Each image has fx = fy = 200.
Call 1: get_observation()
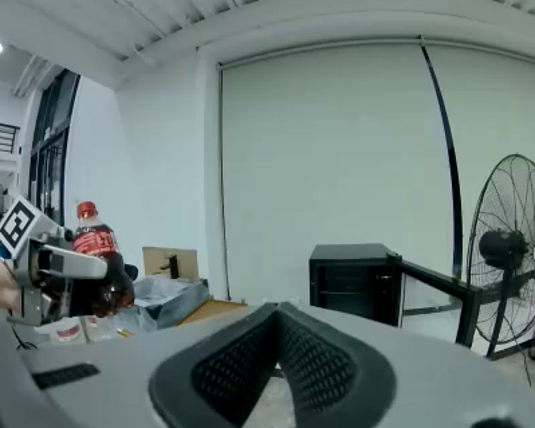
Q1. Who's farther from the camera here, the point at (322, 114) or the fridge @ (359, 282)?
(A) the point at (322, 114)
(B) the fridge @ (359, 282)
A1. (A)

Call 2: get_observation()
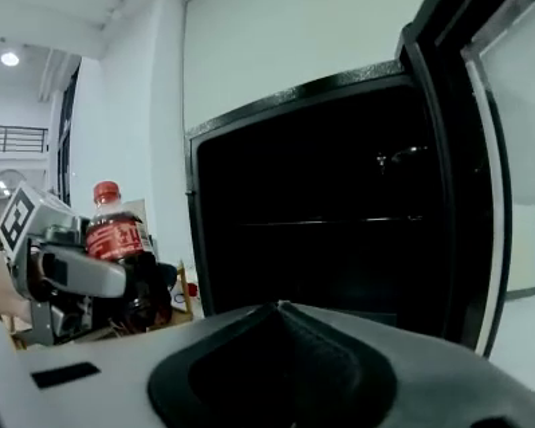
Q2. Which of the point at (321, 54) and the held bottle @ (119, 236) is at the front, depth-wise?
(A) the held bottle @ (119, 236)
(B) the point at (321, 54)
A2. (A)

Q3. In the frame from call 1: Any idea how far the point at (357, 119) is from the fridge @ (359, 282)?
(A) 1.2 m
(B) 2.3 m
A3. (A)

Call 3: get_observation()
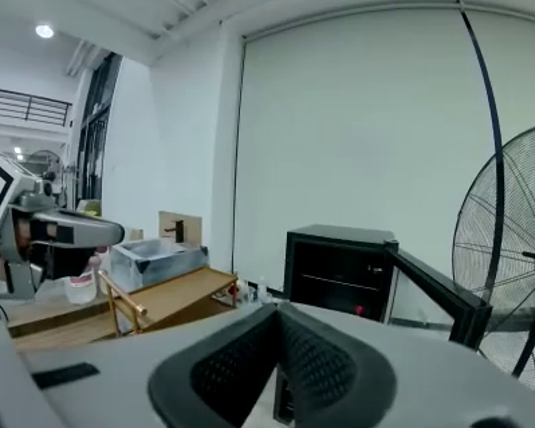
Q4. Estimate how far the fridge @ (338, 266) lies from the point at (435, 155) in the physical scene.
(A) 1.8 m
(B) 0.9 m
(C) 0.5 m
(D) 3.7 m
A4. (B)

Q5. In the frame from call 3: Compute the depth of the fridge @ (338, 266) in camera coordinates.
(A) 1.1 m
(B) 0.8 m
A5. (B)

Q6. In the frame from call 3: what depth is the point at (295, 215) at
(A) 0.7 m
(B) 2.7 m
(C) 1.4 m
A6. (C)

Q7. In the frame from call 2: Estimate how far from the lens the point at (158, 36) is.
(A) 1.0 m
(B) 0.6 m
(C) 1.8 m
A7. (A)

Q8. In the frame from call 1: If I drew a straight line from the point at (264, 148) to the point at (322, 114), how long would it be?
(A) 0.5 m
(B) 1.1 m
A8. (A)

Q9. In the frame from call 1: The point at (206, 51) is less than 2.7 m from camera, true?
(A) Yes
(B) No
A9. (A)

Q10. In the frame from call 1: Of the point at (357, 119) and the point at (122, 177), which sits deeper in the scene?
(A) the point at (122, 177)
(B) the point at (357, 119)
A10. (A)

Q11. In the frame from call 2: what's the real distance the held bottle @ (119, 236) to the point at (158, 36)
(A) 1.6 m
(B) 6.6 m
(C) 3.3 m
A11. (A)

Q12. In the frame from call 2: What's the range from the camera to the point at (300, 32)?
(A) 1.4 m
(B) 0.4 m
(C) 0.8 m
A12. (C)

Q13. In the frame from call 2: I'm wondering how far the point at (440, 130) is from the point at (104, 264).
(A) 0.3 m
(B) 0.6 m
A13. (A)

